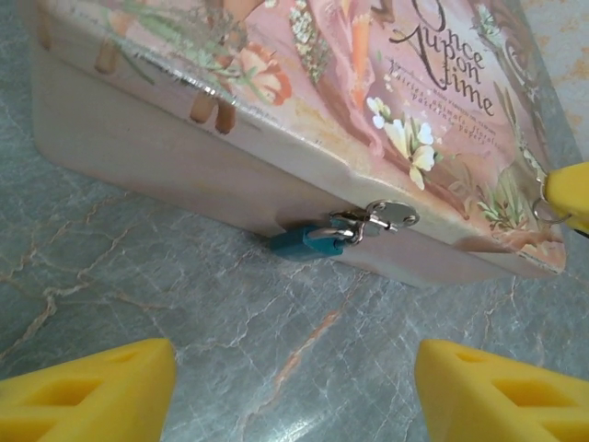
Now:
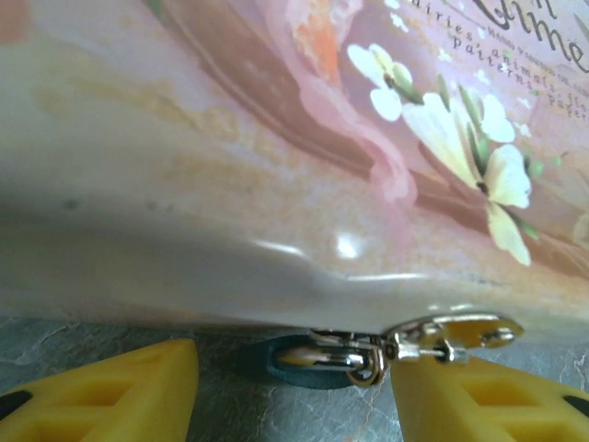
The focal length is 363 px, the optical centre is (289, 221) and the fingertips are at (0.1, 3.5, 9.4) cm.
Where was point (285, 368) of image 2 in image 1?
[313, 239]
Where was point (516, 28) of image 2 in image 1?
[451, 89]
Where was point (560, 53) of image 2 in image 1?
[476, 104]
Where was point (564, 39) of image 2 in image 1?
[481, 95]
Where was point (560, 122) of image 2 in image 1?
[461, 139]
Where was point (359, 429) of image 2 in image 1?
[338, 309]
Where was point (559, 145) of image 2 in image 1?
[456, 150]
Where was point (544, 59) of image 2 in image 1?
[464, 106]
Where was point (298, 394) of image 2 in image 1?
[307, 280]
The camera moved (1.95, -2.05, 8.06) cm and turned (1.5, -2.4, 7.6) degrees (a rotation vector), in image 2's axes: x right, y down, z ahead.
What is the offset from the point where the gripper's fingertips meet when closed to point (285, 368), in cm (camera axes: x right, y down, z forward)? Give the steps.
Same point in image 1: (313, 239)
Lens distortion: small
Without the rotation = (313, 239) rotated by (-1.5, 2.4, -7.6) degrees = (331, 244)
Disparity in y = 244 - 368 = -124 px
Pixels from centre = 244 - 221 = 23 px
Depth = (focal length * move down - pixels from centre * move ahead) / disparity = (363 * (-2.05) - 23 * 8.06) / (-124) = (-744.15 - 185.38) / (-124) = -929.53 / (-124) = 7.5 cm
Right of the camera = (x - centre x) * depth / focal length = (285 - 289) * 7.5 / 363 = -0.1 cm
Down from the camera = (y - centre y) * depth / focal length = (368 - 221) * 7.5 / 363 = 3.0 cm
Offset = (right, down, depth) - fingertips = (-0.1, 3.0, 7.5) - (0.1, 3.5, 9.4) = (-0.2, -0.5, -1.9) cm
Between the fingers? maybe
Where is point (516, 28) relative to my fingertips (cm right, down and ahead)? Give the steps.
Same point in image 1: (451, 89)
Lens distortion: small
Without the rotation = (451, 89) rotated by (-1.5, 2.4, -7.6) degrees = (449, 76)
Disparity in x = 449 - 516 = -67 px
Pixels from centre = 449 - 289 = 160 px
Depth = (focal length * move right - pixels from centre * move ahead) / disparity = (363 * 1.95 - 160 * 8.06) / (-67) = (707.85 - 1289.6) / (-67) = -581.75 / (-67) = 8.7 cm
Right of the camera = (x - centre x) * depth / focal length = (516 - 289) * 8.7 / 363 = 5.4 cm
Down from the camera = (y - centre y) * depth / focal length = (28 - 221) * 8.7 / 363 = -4.6 cm
Offset = (right, down, depth) - fingertips = (5.4, -4.6, 8.7) - (0.1, 3.5, 9.4) = (5.3, -8.1, -0.7) cm
Between the fingers? no
